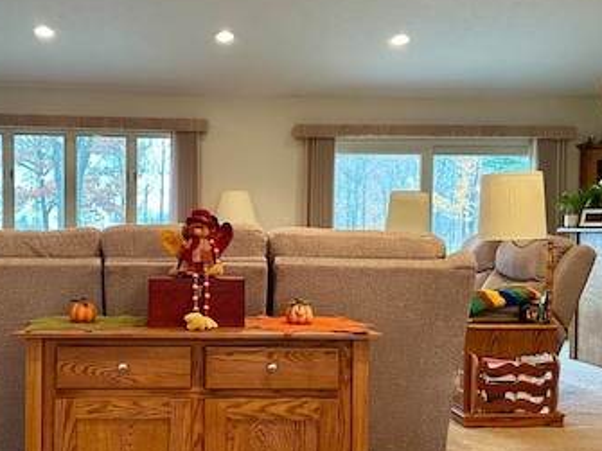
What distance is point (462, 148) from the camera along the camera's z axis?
876cm

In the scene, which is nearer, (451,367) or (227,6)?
(451,367)

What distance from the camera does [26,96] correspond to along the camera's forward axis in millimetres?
7811

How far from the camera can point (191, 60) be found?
291 inches

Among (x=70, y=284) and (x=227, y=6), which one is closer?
(x=70, y=284)

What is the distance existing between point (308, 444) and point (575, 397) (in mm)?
3127

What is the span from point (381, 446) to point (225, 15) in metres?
4.41

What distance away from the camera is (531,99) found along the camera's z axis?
28.6ft

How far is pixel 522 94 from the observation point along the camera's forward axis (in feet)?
28.4

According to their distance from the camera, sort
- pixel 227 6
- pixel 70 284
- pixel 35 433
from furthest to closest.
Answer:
pixel 227 6 > pixel 70 284 > pixel 35 433

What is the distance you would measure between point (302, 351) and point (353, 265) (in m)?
0.74

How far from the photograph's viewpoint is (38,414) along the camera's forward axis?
2.27 m

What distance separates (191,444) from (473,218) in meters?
6.85

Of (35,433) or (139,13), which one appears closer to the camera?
(35,433)

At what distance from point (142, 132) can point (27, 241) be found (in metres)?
5.25

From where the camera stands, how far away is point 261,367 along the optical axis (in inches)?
94.4

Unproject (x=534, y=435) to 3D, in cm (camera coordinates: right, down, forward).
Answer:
(114, 104, 404)

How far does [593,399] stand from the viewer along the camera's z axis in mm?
5004

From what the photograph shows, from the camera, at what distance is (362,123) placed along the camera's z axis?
8.42 m

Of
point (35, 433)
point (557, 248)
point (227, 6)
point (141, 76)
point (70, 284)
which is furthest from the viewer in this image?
point (141, 76)

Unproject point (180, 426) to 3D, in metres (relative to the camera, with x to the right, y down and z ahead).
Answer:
(-0.36, 0.61, 2.35)

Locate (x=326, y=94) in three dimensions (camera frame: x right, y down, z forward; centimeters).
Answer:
(24, -134, 830)

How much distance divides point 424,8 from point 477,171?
263 centimetres
